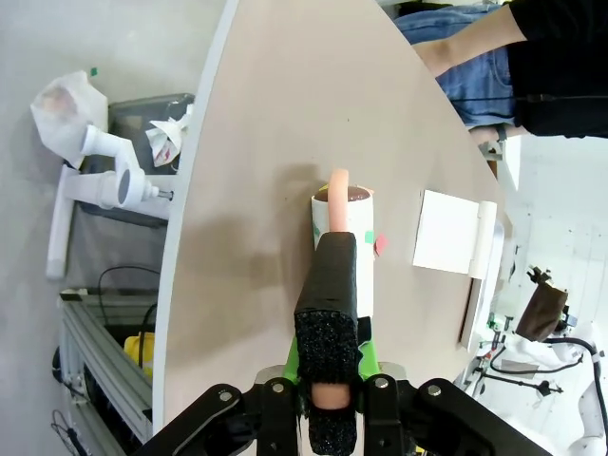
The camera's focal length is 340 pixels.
Question: how much further back is the surface at x=596, y=161 compared to the surface at x=229, y=175
[A] 251.6 cm
[B] 122.9 cm
[C] 85.9 cm
[D] 175.8 cm
Answer: A

Question: Camera distance of the surface at x=246, y=165?
[A] 12.6 cm
[B] 21.1 cm
[C] 4.5 cm
[D] 7.5 cm
Answer: B

Question: How far apart, point to point, are the surface at x=229, y=175 and the surface at x=246, y=165 in cm?
Answer: 1.5 cm

